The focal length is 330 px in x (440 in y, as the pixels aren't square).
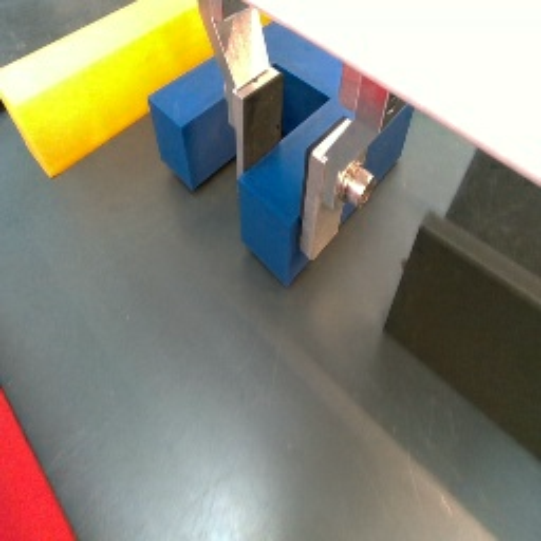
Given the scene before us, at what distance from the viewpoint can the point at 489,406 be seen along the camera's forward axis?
4.71 inches

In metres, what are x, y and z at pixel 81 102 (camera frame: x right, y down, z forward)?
(-0.108, -0.075, 0.193)

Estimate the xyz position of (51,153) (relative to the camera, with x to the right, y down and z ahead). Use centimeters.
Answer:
(-12.5, -5.3, 19.2)

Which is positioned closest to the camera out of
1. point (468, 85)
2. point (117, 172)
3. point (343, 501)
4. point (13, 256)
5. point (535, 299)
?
point (468, 85)

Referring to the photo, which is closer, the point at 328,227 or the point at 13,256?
the point at 328,227

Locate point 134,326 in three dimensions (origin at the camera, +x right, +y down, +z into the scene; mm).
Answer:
(-58, 18, 147)

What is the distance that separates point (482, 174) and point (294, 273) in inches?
3.71

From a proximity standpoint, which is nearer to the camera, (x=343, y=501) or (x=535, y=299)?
(x=535, y=299)

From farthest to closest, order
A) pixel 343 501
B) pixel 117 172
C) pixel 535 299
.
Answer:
1. pixel 117 172
2. pixel 343 501
3. pixel 535 299

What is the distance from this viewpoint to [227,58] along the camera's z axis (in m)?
0.13

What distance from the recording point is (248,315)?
0.485 feet

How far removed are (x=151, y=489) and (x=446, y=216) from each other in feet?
0.52

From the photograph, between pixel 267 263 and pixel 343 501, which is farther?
pixel 267 263

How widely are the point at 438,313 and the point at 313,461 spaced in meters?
0.06

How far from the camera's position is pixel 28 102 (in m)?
0.17

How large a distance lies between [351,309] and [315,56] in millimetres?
129

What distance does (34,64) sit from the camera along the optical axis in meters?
0.19

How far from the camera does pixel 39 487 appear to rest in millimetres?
107

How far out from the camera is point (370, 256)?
0.530ft

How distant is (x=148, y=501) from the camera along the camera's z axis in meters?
0.11

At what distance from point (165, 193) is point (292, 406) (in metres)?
0.12

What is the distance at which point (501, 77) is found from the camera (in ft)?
0.19

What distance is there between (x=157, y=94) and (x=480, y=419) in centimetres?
19.5
